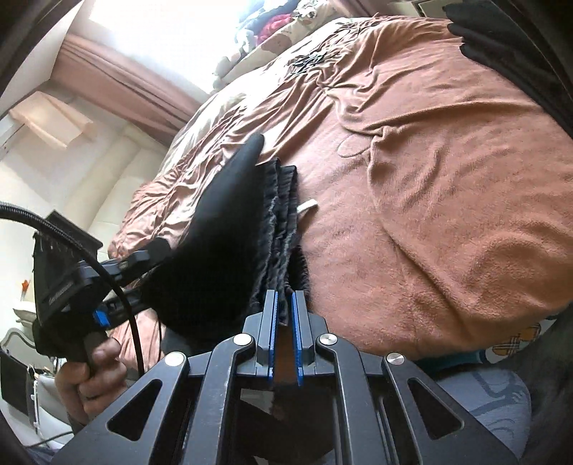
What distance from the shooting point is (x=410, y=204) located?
0.17 metres

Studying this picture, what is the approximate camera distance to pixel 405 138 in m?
0.20

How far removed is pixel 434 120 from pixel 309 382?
26.9cm

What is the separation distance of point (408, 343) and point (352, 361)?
9.8cm

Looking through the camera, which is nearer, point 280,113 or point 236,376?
point 236,376

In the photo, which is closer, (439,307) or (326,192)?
(439,307)

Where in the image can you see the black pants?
[222, 242]

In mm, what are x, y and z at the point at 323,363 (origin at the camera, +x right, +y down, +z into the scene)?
(13, 42, 67)

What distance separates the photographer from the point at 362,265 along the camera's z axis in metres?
0.18

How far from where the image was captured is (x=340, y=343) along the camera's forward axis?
0.07 meters

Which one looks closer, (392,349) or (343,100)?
(392,349)

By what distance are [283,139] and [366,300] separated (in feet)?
1.00

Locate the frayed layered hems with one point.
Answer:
(282, 214)

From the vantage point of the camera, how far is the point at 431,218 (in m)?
0.16

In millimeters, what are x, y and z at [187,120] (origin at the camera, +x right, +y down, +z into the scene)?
(-742, -924, 1411)

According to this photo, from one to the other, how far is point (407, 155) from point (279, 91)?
17.84 inches

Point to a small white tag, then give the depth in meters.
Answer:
[307,205], 0.255 meters

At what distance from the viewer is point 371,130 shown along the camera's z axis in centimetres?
23.5

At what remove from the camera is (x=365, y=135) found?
24.2 centimetres

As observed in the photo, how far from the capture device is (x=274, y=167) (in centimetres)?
27.5
